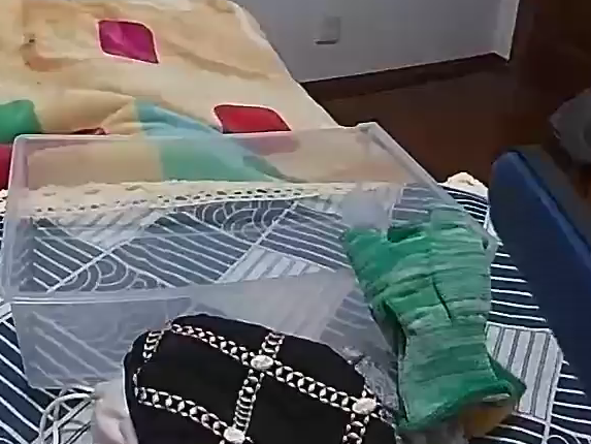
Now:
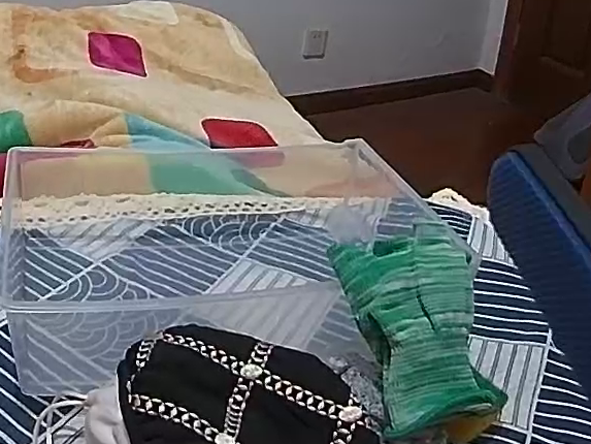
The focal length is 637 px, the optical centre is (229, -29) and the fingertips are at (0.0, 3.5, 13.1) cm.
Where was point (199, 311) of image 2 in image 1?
[210, 300]
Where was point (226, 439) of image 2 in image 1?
[235, 433]
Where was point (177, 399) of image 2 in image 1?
[185, 392]
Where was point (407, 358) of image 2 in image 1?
[423, 348]
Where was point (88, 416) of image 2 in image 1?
[95, 410]
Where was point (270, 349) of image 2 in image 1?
[282, 339]
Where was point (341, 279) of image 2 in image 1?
[355, 266]
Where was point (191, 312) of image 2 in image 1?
[202, 301]
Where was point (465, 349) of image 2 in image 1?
[482, 337]
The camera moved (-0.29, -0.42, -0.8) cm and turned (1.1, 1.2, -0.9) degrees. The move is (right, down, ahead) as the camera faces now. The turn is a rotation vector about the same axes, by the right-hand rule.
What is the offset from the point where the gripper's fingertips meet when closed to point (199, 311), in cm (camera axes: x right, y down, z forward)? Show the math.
In image 1: (210, 300)
Lens distortion: too large to triangulate
Estimated depth ~ 27.0 cm
Right of the camera ~ -1.4 cm
Down from the camera ~ 16.1 cm
Offset = (right, down, depth) - fingertips = (-1.4, 16.1, 27.0) - (0.0, 3.5, 13.1) = (-1.4, 12.6, 13.9) cm
If I closed now, would that point be between the fingertips? no
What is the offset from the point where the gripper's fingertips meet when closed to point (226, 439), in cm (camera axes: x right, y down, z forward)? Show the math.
In image 1: (235, 433)
Lens distortion: too large to triangulate
Estimated depth ~ 19.8 cm
Right of the camera ~ -0.1 cm
Down from the camera ~ 18.2 cm
Offset = (right, down, depth) - fingertips = (-0.1, 18.2, 19.8) - (0.0, 3.5, 13.1) = (-0.1, 14.7, 6.7) cm
If I closed now, would that point be between the fingertips? no
